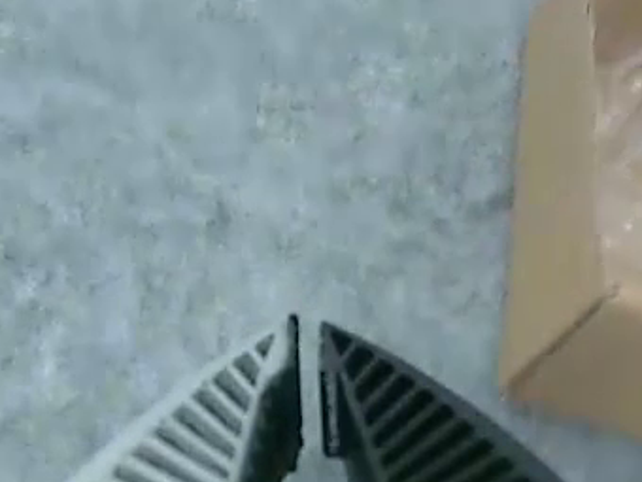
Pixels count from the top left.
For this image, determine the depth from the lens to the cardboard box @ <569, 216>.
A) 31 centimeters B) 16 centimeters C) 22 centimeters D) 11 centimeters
C)
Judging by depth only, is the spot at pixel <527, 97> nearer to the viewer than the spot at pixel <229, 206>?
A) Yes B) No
B)
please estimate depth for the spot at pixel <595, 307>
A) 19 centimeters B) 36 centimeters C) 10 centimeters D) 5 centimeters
A)
